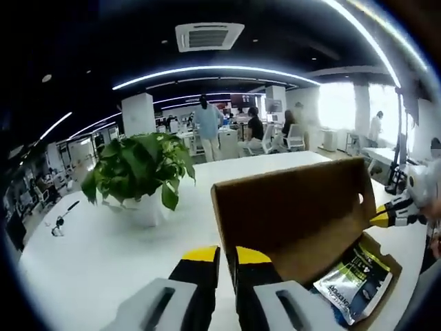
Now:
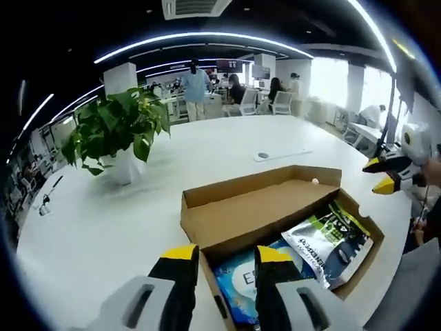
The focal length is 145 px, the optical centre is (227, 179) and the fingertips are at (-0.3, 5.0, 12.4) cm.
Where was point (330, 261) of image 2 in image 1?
[355, 301]
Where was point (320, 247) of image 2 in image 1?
[346, 290]
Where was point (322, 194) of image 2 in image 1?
[349, 242]
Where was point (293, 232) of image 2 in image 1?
[323, 280]
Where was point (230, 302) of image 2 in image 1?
out of view
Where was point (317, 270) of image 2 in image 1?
[343, 310]
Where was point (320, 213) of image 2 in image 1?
[346, 259]
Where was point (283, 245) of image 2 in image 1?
[315, 293]
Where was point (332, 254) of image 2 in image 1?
[357, 294]
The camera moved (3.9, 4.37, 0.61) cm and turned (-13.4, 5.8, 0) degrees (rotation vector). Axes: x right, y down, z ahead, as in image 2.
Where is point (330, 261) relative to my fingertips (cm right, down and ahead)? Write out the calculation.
In image 1: (355, 301)
Lens distortion: too large to triangulate
Estimated depth: about 14.6 cm
Right of the camera: about 15.0 cm
Down from the camera: about 11.9 cm
From the fingertips = (right, down, depth) - fingertips = (15.0, 11.9, 14.6) - (-0.3, 5.0, 12.4) = (15.3, 6.9, 2.2) cm
Between the fingers? no
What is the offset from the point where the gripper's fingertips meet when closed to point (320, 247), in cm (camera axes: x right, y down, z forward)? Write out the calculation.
In image 1: (346, 290)
Lens distortion: too large to triangulate
Estimated depth: about 17.0 cm
Right of the camera: about 14.2 cm
Down from the camera: about 10.4 cm
From the fingertips = (right, down, depth) - fingertips = (14.2, 10.4, 17.0) - (-0.3, 5.0, 12.4) = (14.5, 5.4, 4.6) cm
Between the fingers? no
